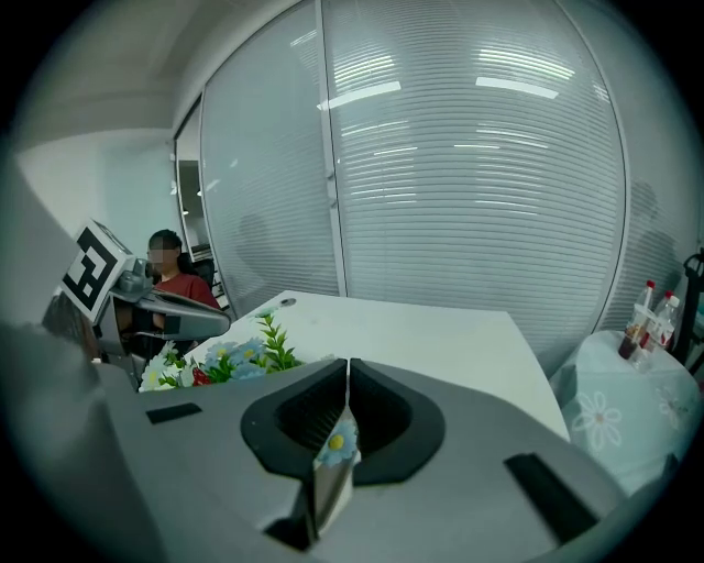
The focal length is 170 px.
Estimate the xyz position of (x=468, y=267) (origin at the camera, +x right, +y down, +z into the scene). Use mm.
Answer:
(372, -36, 473)

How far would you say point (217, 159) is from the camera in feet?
2.438

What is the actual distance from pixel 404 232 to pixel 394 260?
10.2cm

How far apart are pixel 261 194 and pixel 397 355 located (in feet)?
2.838

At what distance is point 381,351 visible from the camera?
0.334m

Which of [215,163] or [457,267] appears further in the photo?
[215,163]

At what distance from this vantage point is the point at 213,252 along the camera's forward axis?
3.467 ft

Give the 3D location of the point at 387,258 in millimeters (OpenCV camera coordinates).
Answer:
(127, -72, 583)

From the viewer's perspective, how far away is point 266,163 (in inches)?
24.58

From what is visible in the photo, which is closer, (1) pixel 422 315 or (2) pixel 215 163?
(1) pixel 422 315

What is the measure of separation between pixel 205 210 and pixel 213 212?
14.1 centimetres

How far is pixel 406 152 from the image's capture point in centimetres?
42.7

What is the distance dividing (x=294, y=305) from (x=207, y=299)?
0.599 m

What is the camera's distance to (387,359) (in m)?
0.312

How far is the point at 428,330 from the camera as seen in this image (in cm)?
37.7

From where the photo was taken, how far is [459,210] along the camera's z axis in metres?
0.429

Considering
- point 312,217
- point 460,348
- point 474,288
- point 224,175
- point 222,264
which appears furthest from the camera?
point 222,264

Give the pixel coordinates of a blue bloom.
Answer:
(334, 442)
